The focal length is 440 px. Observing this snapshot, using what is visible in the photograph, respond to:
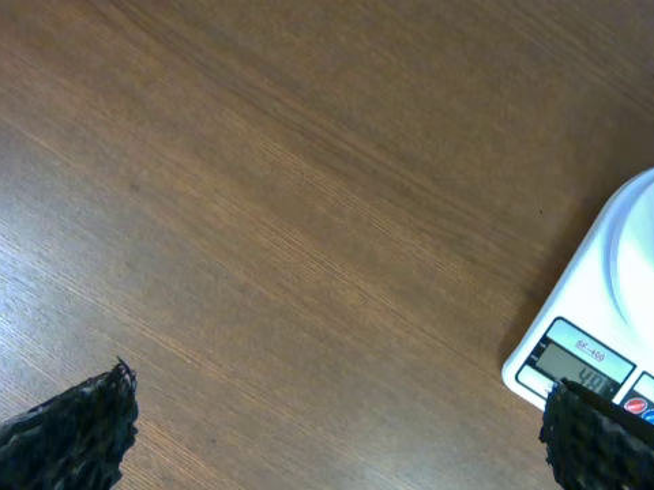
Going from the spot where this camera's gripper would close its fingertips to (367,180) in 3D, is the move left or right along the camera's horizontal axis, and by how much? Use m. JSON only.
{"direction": "right", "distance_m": 0.026}

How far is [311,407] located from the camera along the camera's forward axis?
31.6 centimetres

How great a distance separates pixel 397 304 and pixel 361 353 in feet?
0.14

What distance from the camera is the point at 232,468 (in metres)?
0.31

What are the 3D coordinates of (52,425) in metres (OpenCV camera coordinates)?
(-0.044, 0.029, 0.072)

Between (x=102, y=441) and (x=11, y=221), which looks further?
(x=11, y=221)

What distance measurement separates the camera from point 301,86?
1.071 ft

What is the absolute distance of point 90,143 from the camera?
32.2 cm

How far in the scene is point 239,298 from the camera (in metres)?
0.32

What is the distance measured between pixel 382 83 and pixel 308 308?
6.87 inches

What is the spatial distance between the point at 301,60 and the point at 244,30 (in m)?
0.05

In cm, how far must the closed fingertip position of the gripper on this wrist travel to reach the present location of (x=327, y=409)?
23.6

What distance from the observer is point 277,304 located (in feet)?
1.05

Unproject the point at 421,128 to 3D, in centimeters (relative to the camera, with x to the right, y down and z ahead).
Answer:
(7.1, -8.7, 32.6)

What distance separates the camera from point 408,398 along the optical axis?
0.32 meters

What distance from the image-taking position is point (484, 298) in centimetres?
32.1

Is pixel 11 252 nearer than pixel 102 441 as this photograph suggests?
No

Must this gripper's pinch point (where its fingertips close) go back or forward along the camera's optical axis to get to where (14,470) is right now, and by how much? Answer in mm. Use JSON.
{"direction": "back", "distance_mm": 31}

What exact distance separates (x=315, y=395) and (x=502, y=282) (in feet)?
0.52

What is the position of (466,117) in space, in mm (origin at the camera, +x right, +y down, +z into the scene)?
(105, -96, 327)

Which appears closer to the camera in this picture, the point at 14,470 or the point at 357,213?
the point at 14,470

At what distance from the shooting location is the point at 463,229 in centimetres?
32.3

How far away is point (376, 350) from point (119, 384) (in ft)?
0.80

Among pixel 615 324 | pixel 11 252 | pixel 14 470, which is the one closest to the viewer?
pixel 14 470

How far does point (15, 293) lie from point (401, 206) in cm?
27.9

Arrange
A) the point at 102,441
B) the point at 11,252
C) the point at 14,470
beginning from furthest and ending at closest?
the point at 11,252 > the point at 102,441 > the point at 14,470

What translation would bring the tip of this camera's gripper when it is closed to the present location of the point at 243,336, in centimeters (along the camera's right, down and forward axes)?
(-6.3, 3.1, 22.2)
